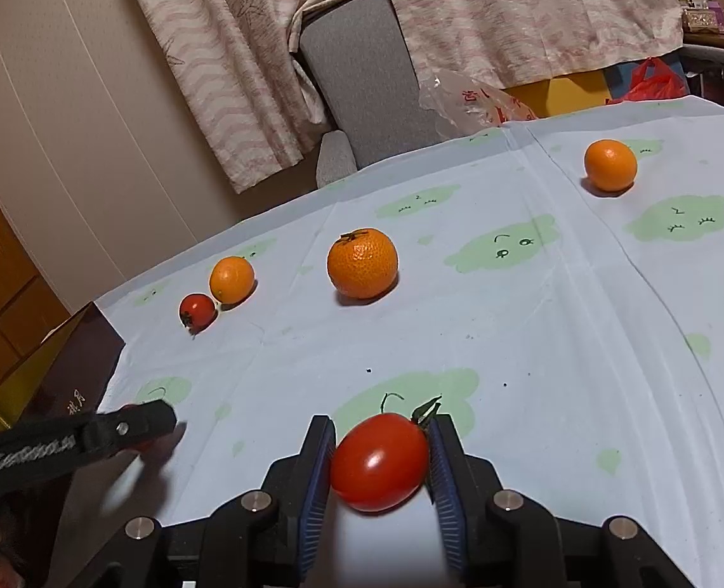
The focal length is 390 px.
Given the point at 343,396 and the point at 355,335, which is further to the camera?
the point at 355,335

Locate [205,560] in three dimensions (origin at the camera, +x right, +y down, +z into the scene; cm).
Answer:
(-2.9, 4.7, 5.4)

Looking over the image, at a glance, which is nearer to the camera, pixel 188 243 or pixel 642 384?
pixel 642 384

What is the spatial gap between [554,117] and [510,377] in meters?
0.36

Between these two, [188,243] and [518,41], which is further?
[188,243]

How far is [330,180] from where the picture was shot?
582 mm

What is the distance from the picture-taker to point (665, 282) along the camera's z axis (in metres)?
0.13

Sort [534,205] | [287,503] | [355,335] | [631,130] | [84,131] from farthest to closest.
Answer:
[84,131] > [631,130] > [534,205] > [355,335] > [287,503]

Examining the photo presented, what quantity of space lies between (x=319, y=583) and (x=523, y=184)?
27.2cm

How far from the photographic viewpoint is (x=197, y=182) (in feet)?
4.14

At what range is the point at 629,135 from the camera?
26.5 cm

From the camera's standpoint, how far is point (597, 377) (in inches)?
4.50

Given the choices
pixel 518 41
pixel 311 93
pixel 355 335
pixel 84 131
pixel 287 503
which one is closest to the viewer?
pixel 287 503

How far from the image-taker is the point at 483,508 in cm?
7.1

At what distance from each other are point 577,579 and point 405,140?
0.99 m

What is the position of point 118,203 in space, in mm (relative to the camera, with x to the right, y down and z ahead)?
(-938, -362, 1268)

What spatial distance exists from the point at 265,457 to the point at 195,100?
108.7 cm

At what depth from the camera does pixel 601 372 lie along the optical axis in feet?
0.38

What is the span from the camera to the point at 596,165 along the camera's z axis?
20.6 cm

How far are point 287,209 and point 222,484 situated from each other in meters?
0.36

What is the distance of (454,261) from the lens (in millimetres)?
215

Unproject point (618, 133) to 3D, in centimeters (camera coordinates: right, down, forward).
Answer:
(23.0, -15.2, 27.6)

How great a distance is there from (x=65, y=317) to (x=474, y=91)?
186.1 cm
